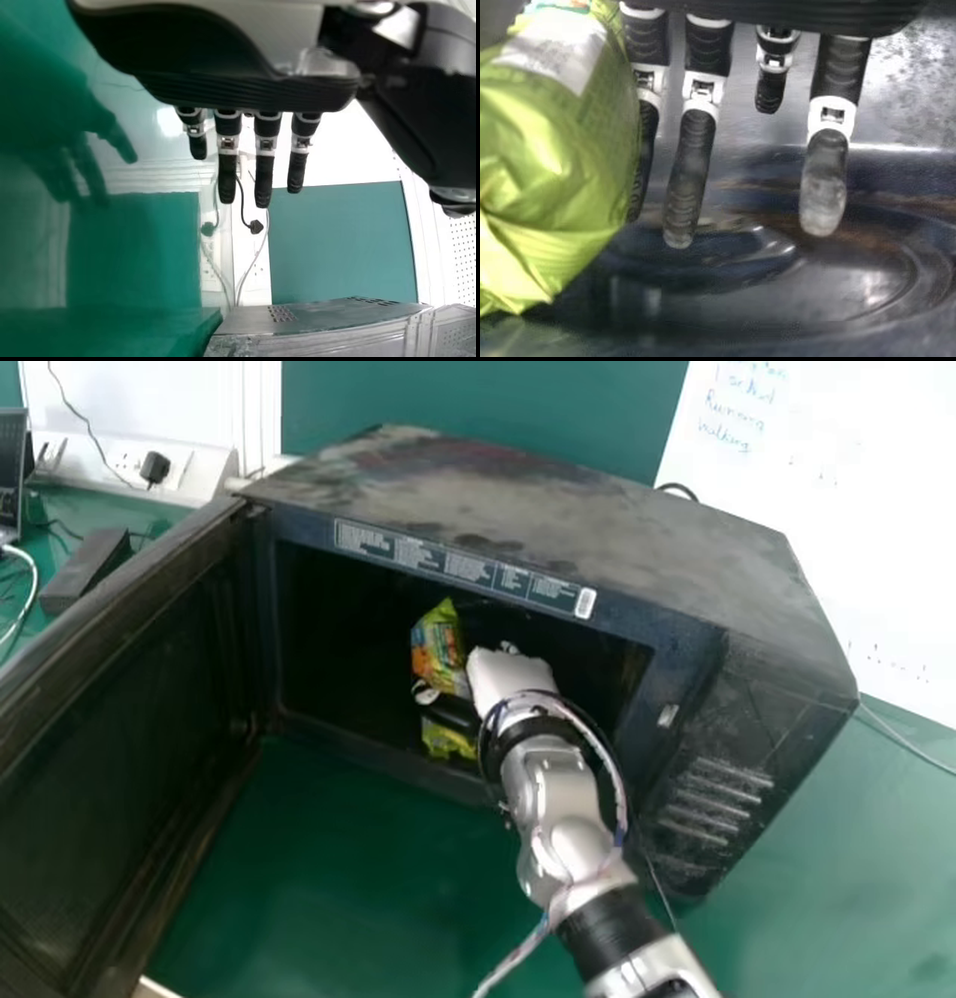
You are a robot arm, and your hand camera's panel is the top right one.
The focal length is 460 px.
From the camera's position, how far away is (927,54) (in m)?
0.271

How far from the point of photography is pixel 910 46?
27.5 cm

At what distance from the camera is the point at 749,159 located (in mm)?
310

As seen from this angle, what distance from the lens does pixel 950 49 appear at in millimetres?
264

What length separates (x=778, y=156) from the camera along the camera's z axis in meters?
0.303

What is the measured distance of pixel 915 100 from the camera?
276 millimetres

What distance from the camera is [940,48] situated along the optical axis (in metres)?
0.267

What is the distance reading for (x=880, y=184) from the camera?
0.265 meters
